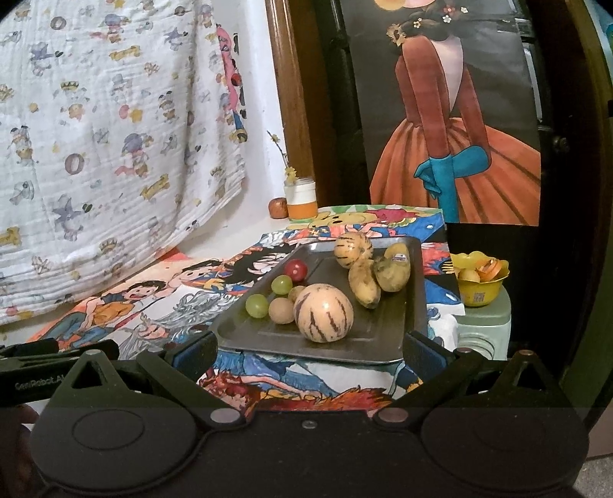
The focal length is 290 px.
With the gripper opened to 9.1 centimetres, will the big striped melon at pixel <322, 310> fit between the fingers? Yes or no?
yes

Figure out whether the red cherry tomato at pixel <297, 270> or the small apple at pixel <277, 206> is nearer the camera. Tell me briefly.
The red cherry tomato is closer to the camera.

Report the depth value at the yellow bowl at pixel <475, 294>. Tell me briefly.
The depth is 63.1 centimetres.

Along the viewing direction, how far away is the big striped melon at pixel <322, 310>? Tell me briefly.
Around 22.2 centimetres.

